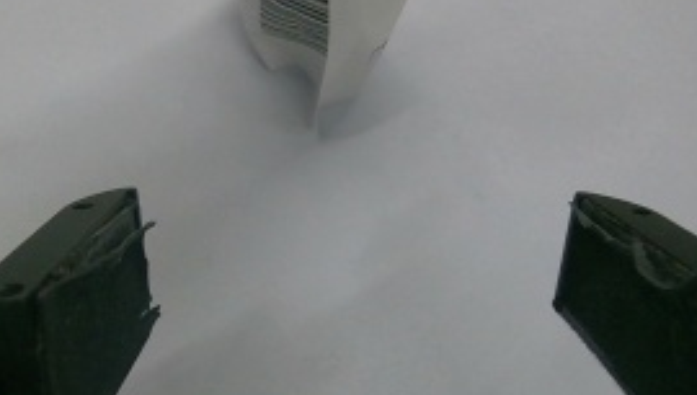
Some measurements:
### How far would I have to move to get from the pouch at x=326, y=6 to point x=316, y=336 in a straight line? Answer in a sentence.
The actual distance between the pouch at x=326, y=6 and point x=316, y=336 is close to 0.083 metres.

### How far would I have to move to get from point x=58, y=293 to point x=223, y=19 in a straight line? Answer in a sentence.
The actual distance between point x=58, y=293 and point x=223, y=19 is close to 0.145 metres.

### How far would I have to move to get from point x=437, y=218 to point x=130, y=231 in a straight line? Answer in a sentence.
The actual distance between point x=437, y=218 and point x=130, y=231 is close to 0.094 metres.

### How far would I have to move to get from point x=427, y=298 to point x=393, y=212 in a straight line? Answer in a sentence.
The actual distance between point x=427, y=298 and point x=393, y=212 is close to 0.027 metres.

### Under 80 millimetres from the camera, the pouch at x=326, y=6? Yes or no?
no

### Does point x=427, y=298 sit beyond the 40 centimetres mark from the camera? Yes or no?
no

